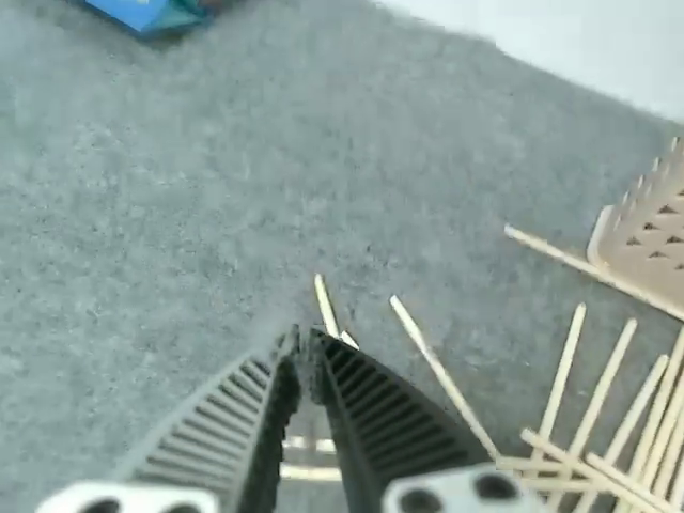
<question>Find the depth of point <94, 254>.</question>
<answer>About 11.1 inches.</answer>
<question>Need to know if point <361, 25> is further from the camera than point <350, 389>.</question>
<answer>Yes.</answer>
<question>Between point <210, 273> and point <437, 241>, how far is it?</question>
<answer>About 5.8 inches.</answer>
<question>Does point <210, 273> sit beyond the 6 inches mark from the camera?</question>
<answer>Yes.</answer>
